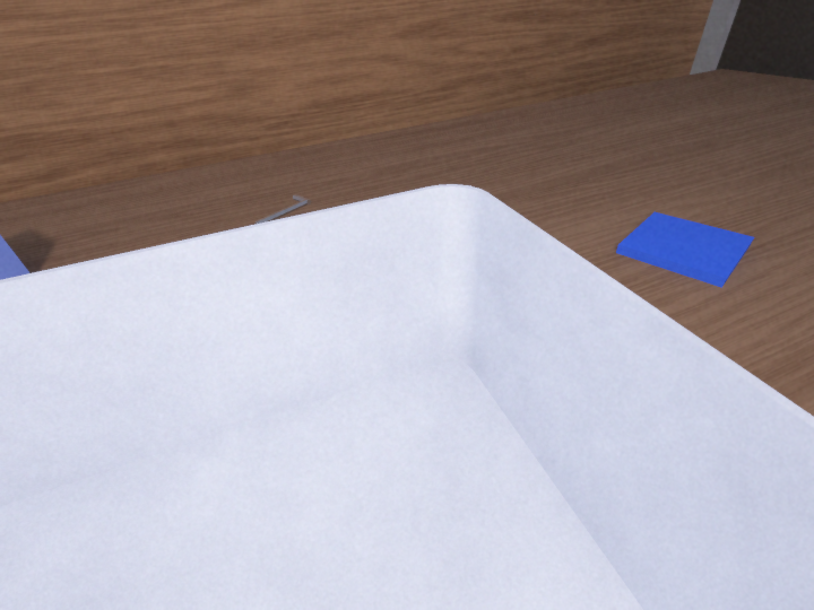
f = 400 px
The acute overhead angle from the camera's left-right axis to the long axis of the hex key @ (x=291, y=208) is 49 deg.
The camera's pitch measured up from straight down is 52 deg.
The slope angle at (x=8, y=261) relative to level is 90 deg.
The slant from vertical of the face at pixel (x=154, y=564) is 90 deg.
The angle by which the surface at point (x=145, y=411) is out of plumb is 0 deg.
